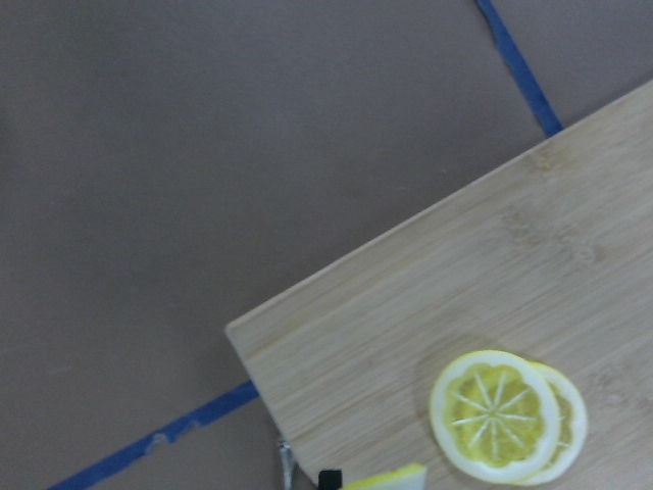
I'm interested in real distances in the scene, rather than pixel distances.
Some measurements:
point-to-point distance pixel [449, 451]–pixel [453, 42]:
0.216 metres
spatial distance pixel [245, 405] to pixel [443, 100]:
0.198 metres
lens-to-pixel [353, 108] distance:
0.261 metres
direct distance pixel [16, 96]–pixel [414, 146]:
0.224 metres
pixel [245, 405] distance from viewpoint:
0.253 metres
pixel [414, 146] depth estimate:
0.259 metres
